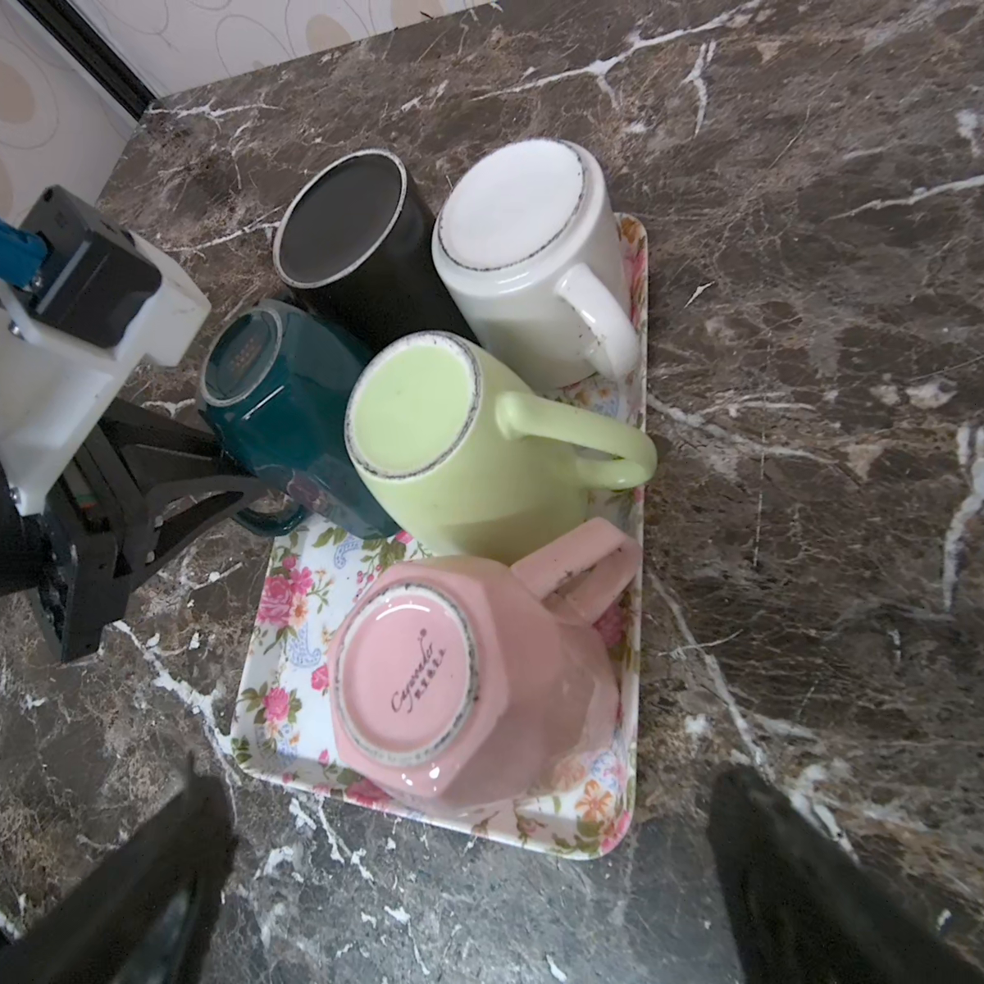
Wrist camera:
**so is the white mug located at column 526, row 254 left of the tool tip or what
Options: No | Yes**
No

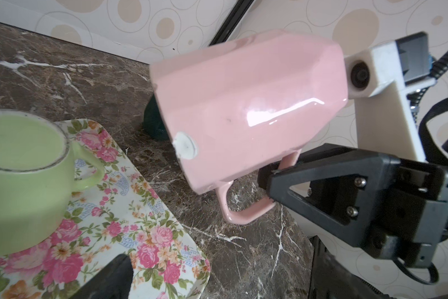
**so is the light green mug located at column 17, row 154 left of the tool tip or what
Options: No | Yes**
Yes

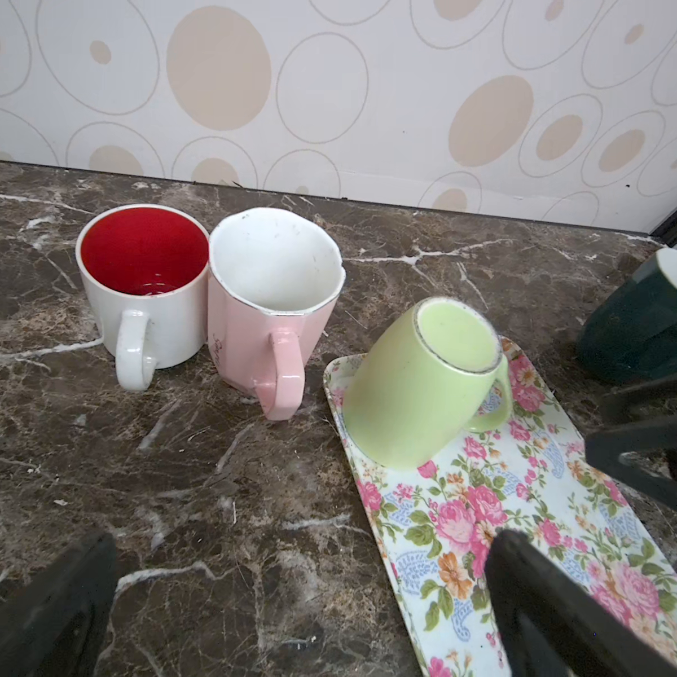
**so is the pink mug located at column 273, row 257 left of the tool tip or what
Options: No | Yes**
Yes

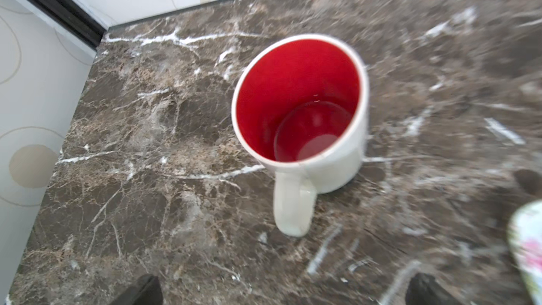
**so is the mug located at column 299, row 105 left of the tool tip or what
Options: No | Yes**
No

